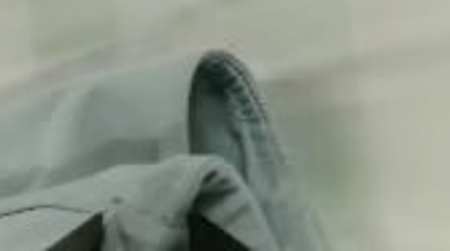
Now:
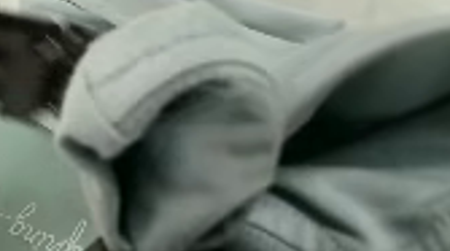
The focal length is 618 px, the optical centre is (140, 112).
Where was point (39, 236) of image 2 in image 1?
out of view
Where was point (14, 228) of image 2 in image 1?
out of view
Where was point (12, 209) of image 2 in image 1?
out of view
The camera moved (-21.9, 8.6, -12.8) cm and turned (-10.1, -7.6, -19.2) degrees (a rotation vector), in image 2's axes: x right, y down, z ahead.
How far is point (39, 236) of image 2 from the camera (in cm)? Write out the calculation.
Match in image 1: out of view, so can't triangulate
Depth by eye ≈ 60.0 cm
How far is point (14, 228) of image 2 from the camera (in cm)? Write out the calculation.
Match in image 1: out of view, so can't triangulate
Depth by eye ≈ 61.9 cm
